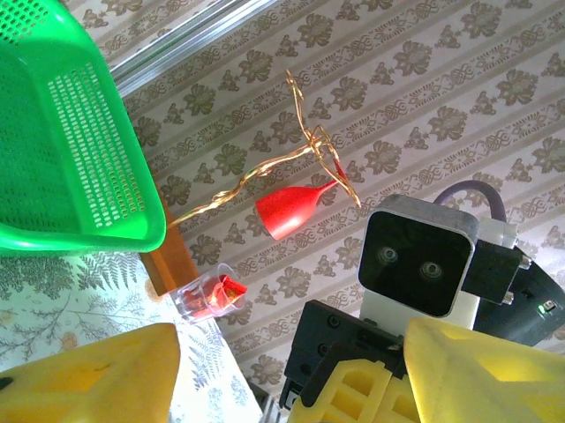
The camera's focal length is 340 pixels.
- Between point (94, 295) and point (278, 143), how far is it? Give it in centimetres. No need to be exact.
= 43
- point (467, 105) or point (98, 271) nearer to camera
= point (98, 271)
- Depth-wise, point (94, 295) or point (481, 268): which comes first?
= point (481, 268)
